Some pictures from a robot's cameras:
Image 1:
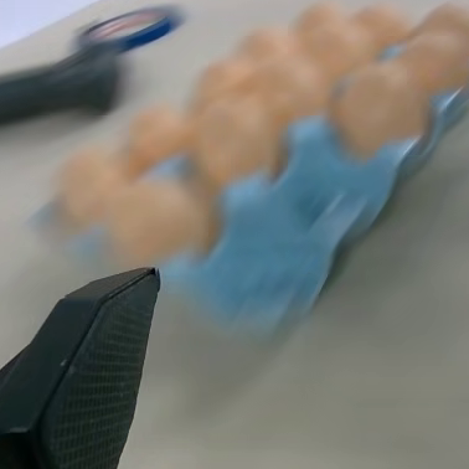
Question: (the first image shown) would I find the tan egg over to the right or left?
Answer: right

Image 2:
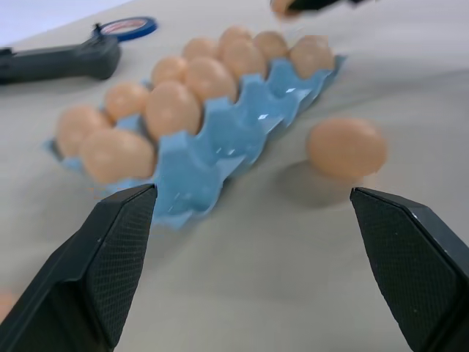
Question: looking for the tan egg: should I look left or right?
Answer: left

